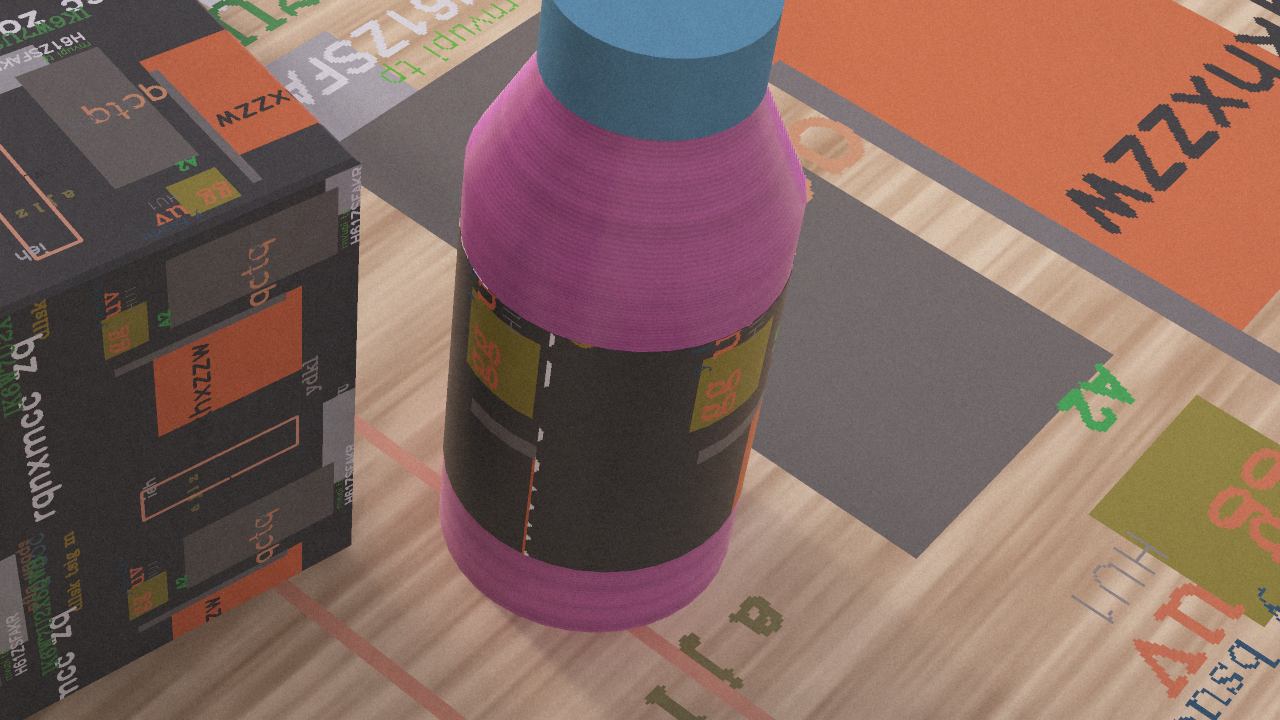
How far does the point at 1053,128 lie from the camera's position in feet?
1.393

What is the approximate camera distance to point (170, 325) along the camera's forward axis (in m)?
0.273

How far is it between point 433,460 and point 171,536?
0.188 ft

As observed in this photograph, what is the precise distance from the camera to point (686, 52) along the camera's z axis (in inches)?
10.26

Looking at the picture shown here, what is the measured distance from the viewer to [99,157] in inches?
10.71

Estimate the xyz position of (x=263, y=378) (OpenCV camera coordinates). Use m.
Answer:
(-0.051, 0.002, 0.293)

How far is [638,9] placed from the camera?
265 millimetres

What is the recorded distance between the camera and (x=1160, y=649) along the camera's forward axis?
0.339 meters

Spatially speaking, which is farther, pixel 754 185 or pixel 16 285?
pixel 754 185

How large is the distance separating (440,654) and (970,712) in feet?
0.262

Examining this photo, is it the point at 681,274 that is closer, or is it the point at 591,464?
the point at 681,274

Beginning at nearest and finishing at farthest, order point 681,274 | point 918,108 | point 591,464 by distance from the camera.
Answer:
point 681,274, point 591,464, point 918,108

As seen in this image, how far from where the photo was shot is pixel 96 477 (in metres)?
0.283

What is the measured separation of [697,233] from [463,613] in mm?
83

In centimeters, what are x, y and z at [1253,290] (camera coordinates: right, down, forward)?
(11.2, -1.3, 39.9)

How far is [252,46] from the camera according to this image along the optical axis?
0.414m

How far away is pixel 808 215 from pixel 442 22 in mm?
84
